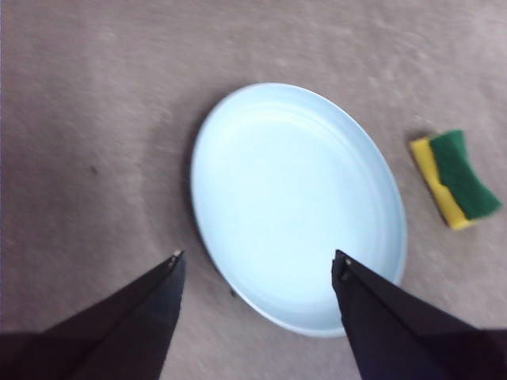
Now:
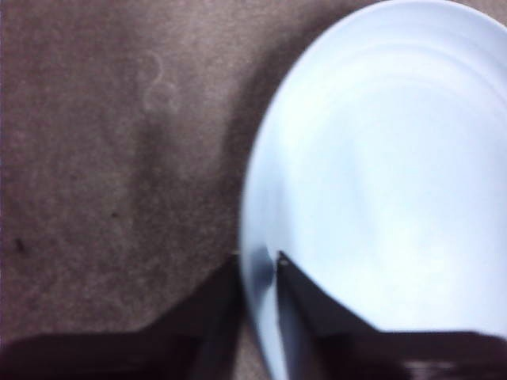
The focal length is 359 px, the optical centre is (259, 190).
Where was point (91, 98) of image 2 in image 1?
[133, 113]
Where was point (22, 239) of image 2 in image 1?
[95, 169]
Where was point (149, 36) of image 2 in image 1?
[163, 90]
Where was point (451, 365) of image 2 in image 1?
on the gripper
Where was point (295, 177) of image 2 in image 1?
[233, 162]
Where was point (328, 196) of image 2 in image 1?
[250, 174]
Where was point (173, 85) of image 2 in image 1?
[173, 113]
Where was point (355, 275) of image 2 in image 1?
[263, 215]
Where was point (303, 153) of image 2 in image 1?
[237, 151]
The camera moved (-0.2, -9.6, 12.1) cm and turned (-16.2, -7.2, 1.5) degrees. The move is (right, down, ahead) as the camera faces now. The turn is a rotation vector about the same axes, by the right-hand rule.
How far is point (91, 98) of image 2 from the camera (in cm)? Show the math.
Match in image 1: (133, 113)
Lens distortion: small
With the camera's turn undone = (133, 113) rotated by (16.2, 7.2, -1.5) degrees = (168, 5)
Disparity in y = 5 - 98 = -93 px
Pixels from centre = 5 - 190 = -185 px
Depth = (focal length * move down - pixels from centre * move ahead) / disparity = (359 * (-9.6) - (-185) * 12.1) / (-93) = (-3446.4 - (-2238.5)) / (-93) = -1207.9 / (-93) = 13.0 cm
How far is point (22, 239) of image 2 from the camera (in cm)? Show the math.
Match in image 1: (95, 169)
Lens distortion: small
With the camera's turn undone = (95, 169) rotated by (16.2, 7.2, -1.5) degrees = (138, 70)
Disparity in y = 70 - 239 = -169 px
Pixels from centre = 70 - 190 = -120 px
Depth = (focal length * move down - pixels from centre * move ahead) / disparity = (359 * (-9.6) - (-120) * 12.1) / (-169) = (-3446.4 - (-1452)) / (-169) = -1994.4 / (-169) = 11.8 cm
